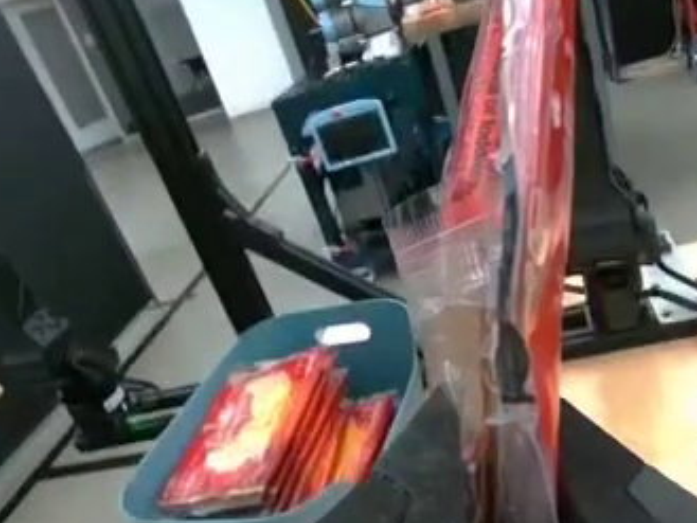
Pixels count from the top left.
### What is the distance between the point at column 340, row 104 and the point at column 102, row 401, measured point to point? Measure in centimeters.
Around 204.1 centimeters.

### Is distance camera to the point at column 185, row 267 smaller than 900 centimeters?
yes

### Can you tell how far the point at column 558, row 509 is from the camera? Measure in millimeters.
Roughly 68 millimeters from the viewpoint.

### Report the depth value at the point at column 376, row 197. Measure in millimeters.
Maybe 2851 millimeters.

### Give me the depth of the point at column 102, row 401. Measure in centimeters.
It's roughly 80.8 centimeters from the lens.

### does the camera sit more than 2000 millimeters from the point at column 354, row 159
yes

